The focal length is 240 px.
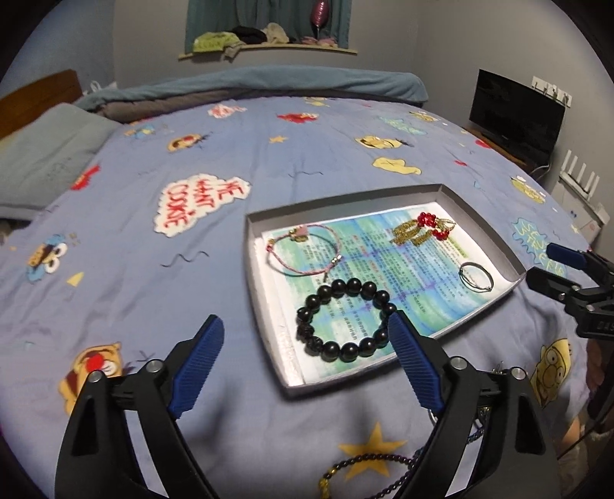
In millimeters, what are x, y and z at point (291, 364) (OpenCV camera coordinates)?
(-12, 87, 172)

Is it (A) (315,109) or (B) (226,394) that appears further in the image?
(A) (315,109)

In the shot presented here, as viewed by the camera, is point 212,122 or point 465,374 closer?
point 465,374

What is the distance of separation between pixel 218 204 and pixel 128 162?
372 millimetres

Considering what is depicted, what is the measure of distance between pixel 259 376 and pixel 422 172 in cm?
43.9

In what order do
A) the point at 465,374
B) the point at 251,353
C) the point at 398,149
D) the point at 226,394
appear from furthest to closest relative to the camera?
the point at 398,149 > the point at 251,353 > the point at 226,394 > the point at 465,374

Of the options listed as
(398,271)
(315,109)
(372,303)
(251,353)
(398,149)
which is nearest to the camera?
(251,353)

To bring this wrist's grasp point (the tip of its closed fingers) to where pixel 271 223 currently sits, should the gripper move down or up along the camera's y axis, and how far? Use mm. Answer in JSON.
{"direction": "up", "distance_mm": 69}

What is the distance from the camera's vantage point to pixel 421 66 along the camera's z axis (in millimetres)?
1623

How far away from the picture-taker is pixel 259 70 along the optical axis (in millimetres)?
825

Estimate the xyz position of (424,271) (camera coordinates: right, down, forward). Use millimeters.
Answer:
(131, 19, 240)

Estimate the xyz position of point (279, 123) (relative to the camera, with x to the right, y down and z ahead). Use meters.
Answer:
(-0.078, -0.373, 0.599)

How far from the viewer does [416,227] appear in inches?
11.49

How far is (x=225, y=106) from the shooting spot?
74.9cm

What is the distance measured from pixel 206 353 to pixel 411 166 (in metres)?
0.477

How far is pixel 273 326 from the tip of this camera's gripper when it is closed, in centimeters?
7.7

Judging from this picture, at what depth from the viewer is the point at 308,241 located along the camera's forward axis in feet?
0.887

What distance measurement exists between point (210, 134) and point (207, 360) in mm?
615

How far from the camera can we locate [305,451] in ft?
0.405

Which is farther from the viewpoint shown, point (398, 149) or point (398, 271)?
point (398, 149)

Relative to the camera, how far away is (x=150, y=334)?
0.181m

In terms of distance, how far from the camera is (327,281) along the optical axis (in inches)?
9.07

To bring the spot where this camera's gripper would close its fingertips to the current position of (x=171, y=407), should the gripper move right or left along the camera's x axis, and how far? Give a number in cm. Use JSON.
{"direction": "left", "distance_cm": 4.2}

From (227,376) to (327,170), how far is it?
1.136 ft

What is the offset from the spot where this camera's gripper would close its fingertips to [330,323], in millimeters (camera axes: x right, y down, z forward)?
(21, 26, 68)

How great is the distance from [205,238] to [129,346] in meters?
0.154

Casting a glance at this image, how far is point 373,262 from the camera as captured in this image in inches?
9.83
